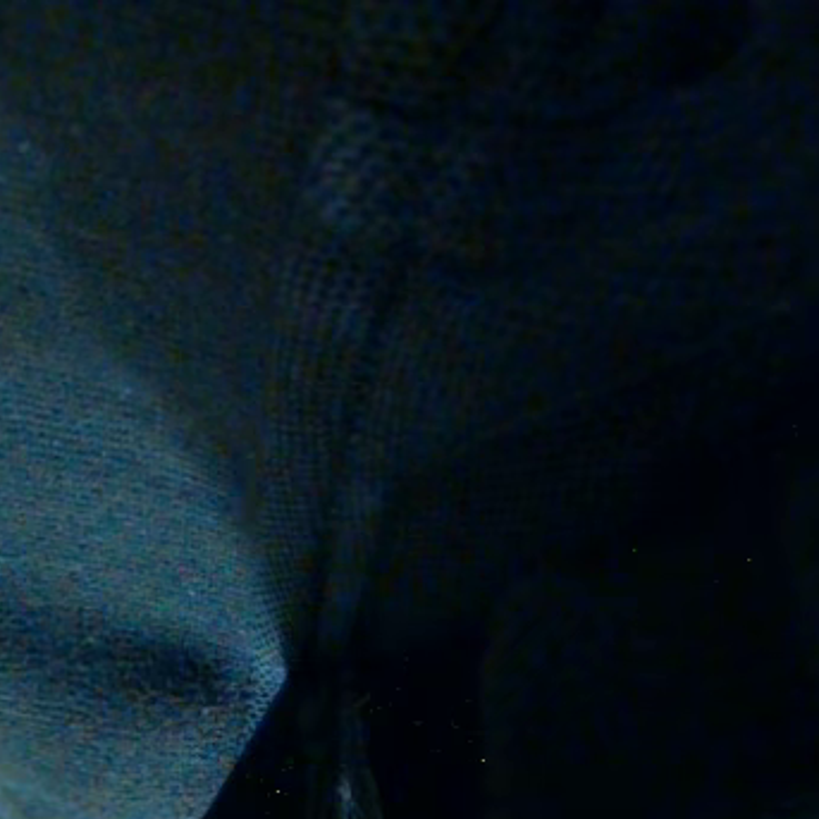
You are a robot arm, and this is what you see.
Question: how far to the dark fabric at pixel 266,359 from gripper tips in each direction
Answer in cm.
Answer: 0.6 centimeters to the left, 4.5 centimeters up, 0.2 centimeters forward

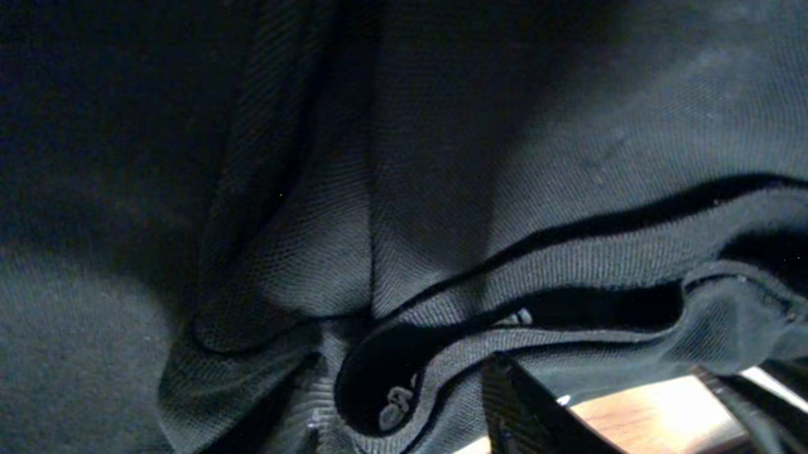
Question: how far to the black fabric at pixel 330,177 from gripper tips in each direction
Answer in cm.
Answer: 1.3 centimeters to the left, 4.7 centimeters up, 0.1 centimeters forward

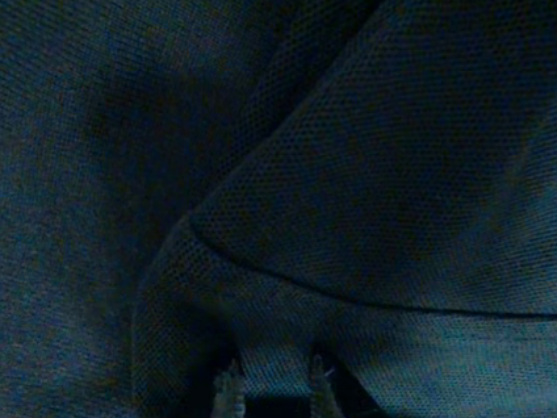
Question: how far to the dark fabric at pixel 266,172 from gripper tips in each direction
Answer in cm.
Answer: 0.1 centimeters to the left, 4.4 centimeters up, 1.1 centimeters forward

